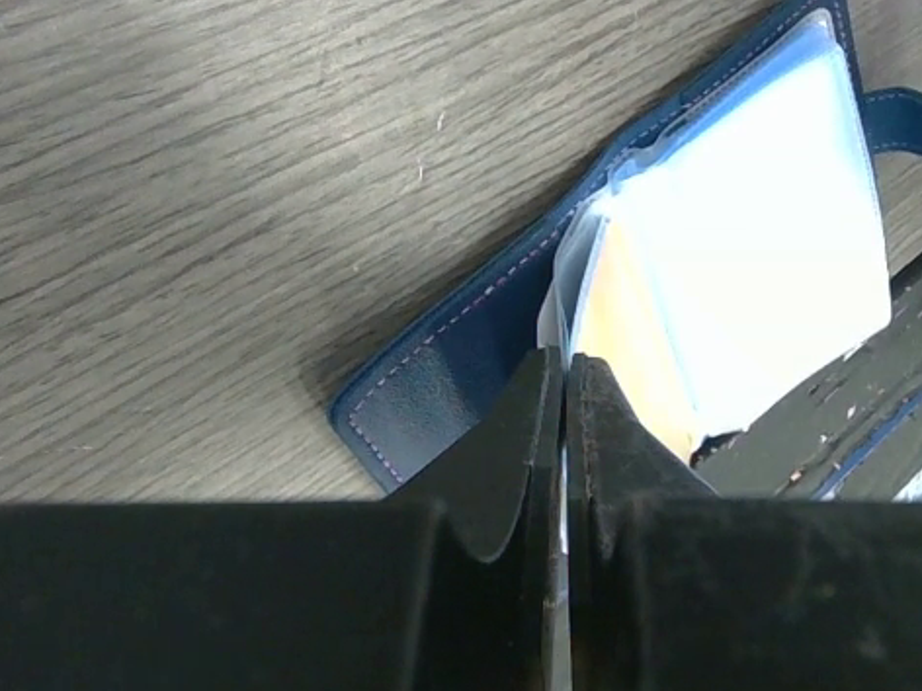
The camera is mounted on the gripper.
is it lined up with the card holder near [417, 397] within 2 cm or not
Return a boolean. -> false
